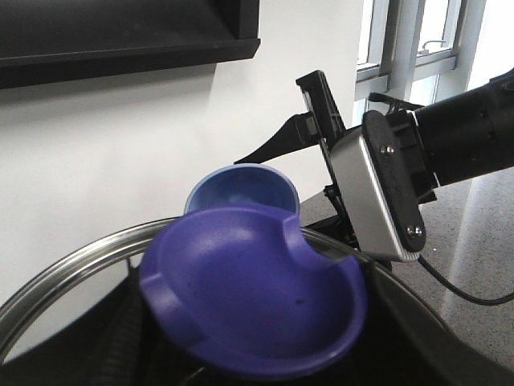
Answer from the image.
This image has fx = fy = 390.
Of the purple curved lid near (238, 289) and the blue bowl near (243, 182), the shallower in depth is the purple curved lid.
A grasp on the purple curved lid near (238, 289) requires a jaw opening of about 5 centimeters.
